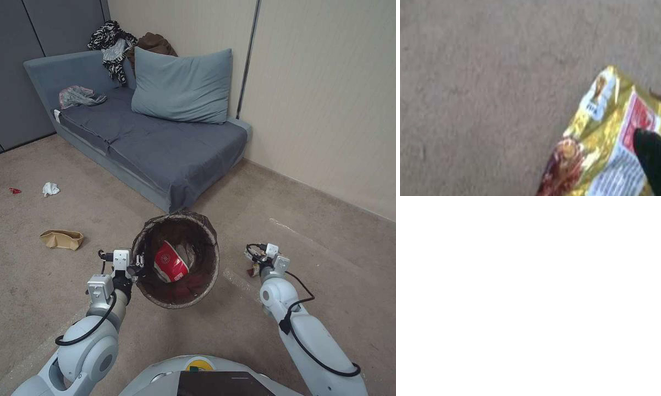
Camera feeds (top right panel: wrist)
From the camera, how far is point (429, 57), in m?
0.304m
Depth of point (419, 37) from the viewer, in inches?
12.4in
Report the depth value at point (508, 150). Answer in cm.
26.5cm
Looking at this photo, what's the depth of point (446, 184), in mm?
252mm
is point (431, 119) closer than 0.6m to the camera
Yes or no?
yes
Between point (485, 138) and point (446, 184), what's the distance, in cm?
4.5cm
